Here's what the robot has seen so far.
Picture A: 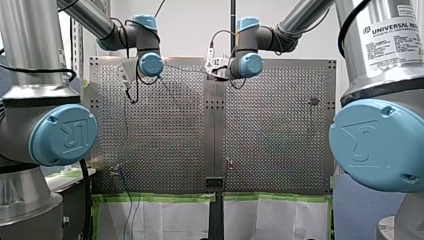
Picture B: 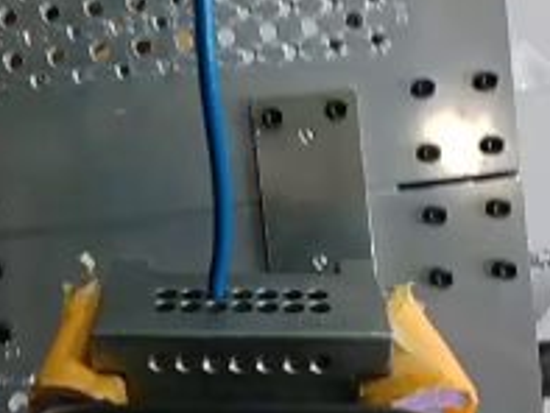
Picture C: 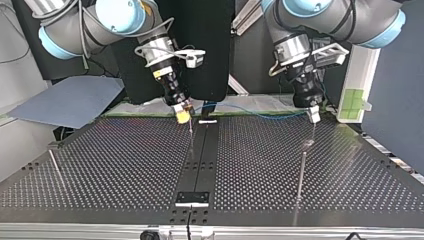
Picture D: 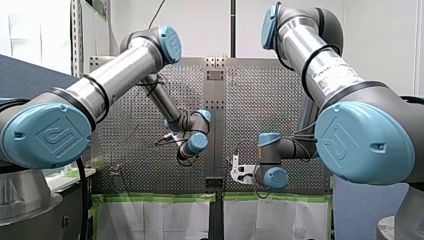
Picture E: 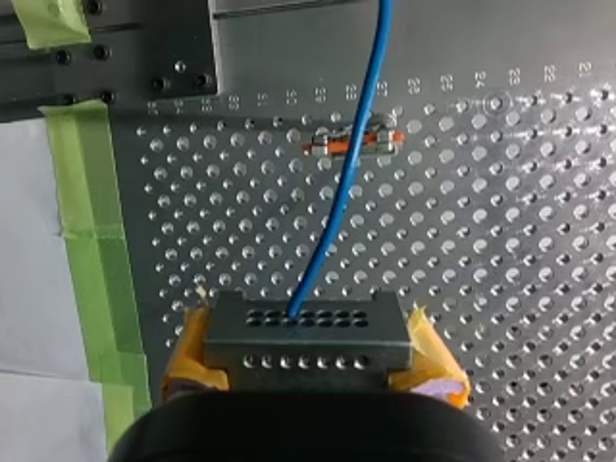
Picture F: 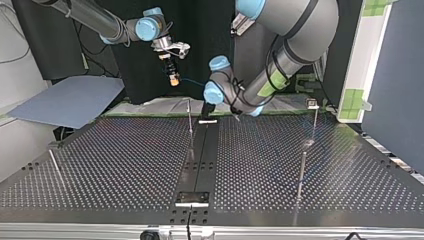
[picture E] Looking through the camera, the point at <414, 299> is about 15.8 inches away.
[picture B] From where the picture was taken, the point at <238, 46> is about 15.4 inches away.
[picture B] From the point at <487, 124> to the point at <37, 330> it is 9.3 inches.
